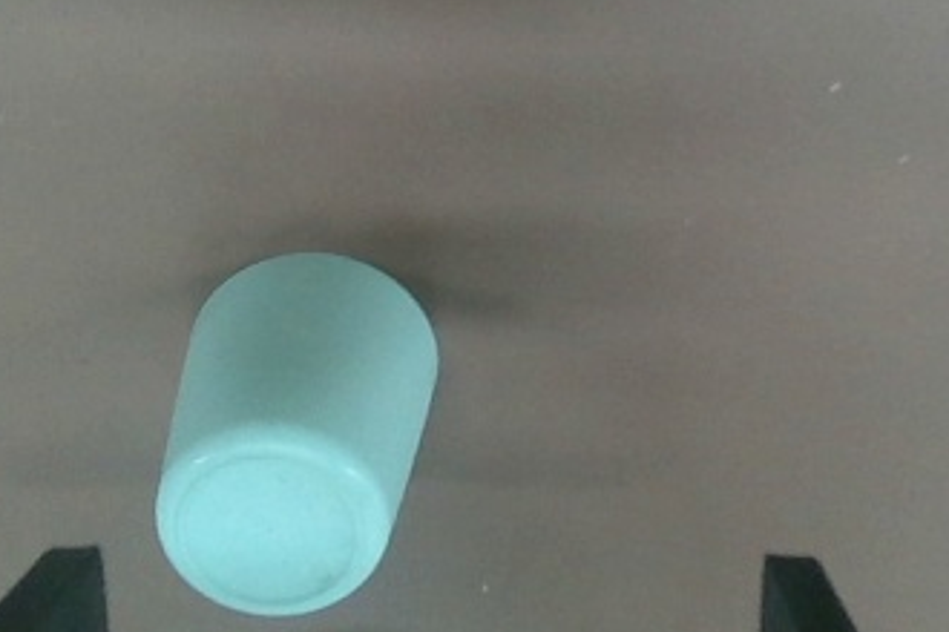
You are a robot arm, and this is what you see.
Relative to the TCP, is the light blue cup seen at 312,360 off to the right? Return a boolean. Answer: False
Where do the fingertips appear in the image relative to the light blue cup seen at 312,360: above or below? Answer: Below
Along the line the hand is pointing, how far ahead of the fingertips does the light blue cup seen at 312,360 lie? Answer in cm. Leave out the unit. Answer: 12.5
